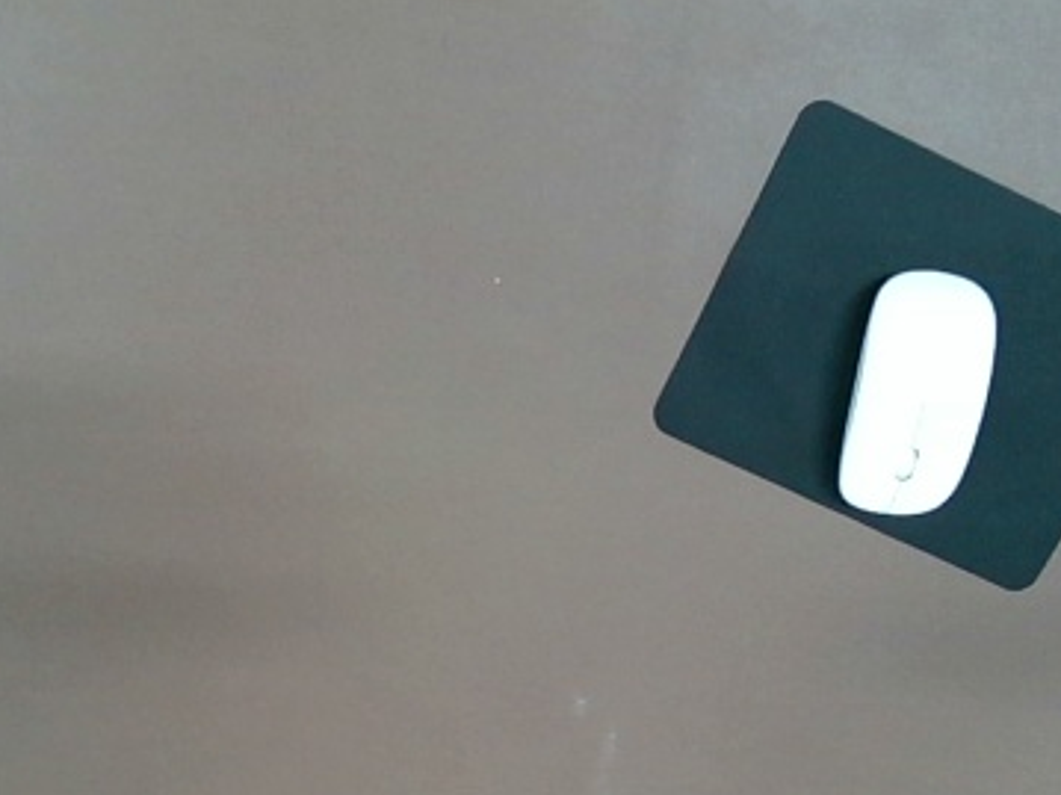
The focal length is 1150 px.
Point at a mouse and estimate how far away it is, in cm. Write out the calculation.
Pixel: (923, 379)
Edges: (895, 514), (944, 274)
Size in pixels = √((944 - 895)² + (514 - 274)²) = 245 px
Physical size ≈ 11.0 cm
Distance = focal length × physical size / size in pixels = 1150 × 11.0 / 245 = 51.6 cm
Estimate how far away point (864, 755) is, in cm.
57.8
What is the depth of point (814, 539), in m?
0.551
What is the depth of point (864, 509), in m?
0.538
